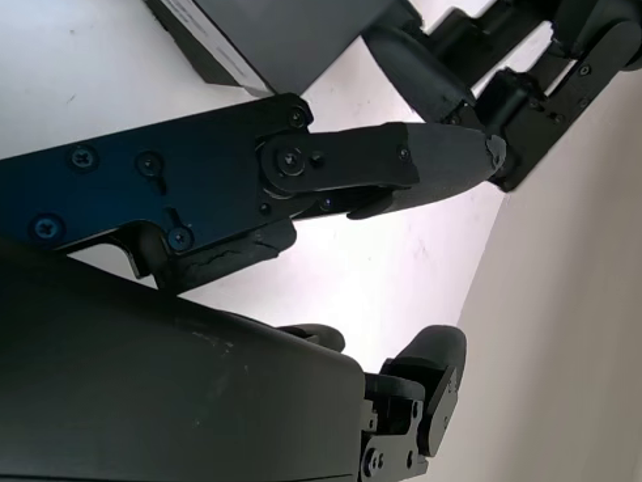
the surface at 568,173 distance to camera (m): 0.83
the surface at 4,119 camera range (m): 0.16
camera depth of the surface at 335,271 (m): 0.37
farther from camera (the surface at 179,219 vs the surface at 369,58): surface at 369,58
